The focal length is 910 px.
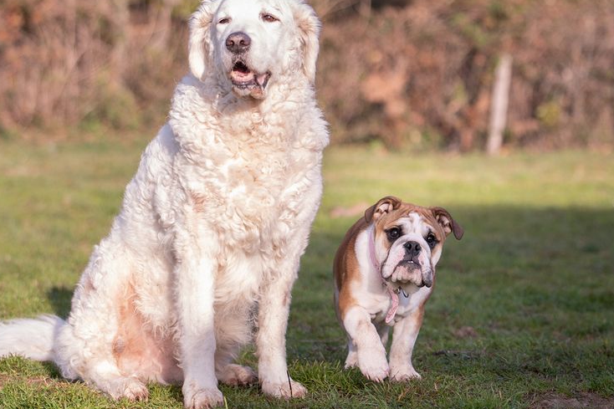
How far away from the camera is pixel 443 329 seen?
236 inches

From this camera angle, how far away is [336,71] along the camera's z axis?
16.4 metres

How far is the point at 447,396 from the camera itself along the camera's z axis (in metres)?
4.24

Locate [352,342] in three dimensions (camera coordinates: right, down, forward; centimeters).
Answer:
(24, 72, 472)

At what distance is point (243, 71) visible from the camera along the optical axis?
4233mm

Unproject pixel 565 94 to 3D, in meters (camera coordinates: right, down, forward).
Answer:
(4.57, -1.95, 16.05)

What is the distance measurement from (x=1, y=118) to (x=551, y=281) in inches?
444

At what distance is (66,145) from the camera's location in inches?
600

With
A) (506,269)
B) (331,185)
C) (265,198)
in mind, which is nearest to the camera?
(265,198)

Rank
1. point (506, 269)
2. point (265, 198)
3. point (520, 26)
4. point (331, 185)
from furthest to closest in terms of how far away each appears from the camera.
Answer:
1. point (520, 26)
2. point (331, 185)
3. point (506, 269)
4. point (265, 198)

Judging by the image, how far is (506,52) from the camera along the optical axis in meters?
15.6

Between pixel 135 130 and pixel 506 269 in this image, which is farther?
pixel 135 130

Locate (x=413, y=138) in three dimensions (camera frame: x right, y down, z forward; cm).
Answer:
(191, -118, 1626)

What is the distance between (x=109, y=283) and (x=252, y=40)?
139 centimetres

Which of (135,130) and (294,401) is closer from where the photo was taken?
(294,401)

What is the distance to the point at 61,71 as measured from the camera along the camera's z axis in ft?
53.6

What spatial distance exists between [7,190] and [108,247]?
704 cm

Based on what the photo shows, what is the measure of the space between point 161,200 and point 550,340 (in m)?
2.73

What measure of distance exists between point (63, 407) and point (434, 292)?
144 inches

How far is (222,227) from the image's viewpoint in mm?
4220

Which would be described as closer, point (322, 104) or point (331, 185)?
point (331, 185)

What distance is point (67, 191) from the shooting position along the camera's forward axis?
435 inches

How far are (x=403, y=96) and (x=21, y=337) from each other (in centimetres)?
1199
